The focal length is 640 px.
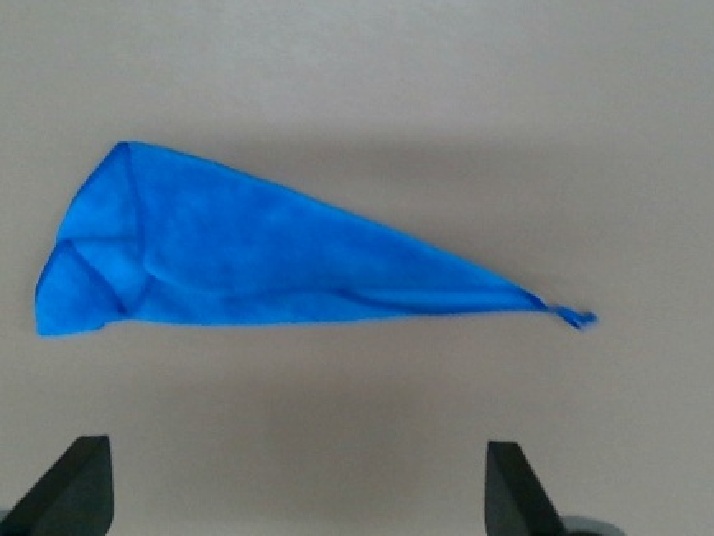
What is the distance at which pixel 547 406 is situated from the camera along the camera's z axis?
0.499 metres

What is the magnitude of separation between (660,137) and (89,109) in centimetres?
39.4

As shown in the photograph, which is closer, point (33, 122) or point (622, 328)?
point (33, 122)

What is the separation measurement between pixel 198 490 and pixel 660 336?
378 millimetres

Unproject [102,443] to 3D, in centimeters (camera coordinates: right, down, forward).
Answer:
(-5.9, 4.1, 15.0)

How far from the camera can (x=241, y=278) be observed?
0.454m

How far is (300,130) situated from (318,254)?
0.285ft

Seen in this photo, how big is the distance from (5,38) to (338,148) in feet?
0.769

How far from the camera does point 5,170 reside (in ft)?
1.434

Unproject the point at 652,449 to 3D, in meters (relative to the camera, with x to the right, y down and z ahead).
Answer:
(0.232, 0.142, 0.513)

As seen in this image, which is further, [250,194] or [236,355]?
[236,355]

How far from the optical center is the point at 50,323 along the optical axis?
0.466 meters

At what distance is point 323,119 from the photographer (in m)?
0.430

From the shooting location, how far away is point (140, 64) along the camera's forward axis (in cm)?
41.6

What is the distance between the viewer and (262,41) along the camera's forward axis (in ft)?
1.355

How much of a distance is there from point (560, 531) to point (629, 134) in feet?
1.242

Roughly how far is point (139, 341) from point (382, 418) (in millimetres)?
194

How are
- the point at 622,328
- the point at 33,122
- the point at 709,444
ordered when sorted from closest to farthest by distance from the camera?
the point at 33,122 → the point at 622,328 → the point at 709,444

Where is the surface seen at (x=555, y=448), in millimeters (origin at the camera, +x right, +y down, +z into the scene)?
(155, 140, 511)

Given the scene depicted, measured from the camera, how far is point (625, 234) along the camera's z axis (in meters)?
0.458

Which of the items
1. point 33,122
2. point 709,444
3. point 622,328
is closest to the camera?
point 33,122

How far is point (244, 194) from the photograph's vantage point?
43.8 centimetres
